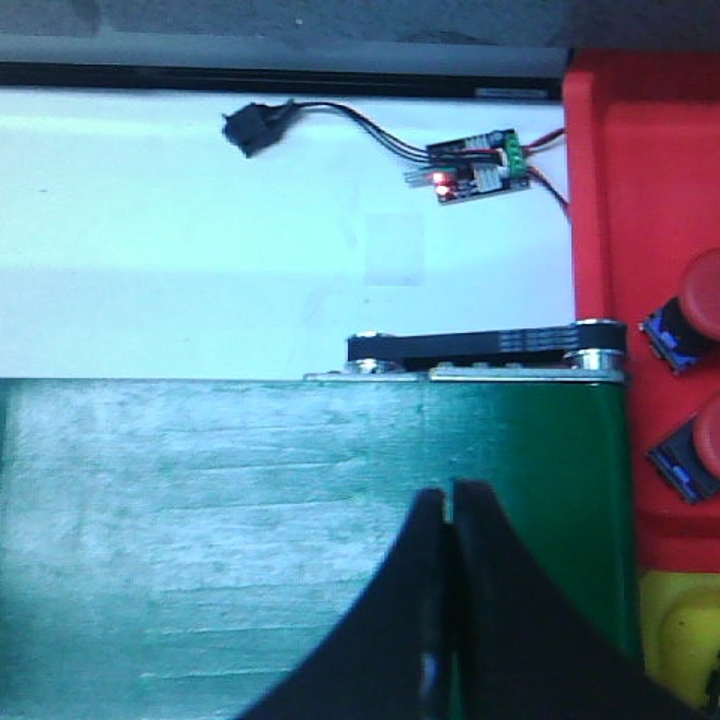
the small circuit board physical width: 0.03 metres
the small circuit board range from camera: 0.39 metres
